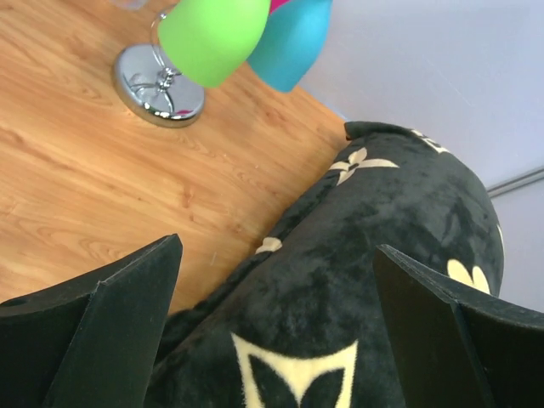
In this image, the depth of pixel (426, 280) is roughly 9.9 cm.
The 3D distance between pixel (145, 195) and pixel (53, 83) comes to 18.8 cm.
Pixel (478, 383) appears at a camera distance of 7.1 cm.
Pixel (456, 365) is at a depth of 7.9 cm.
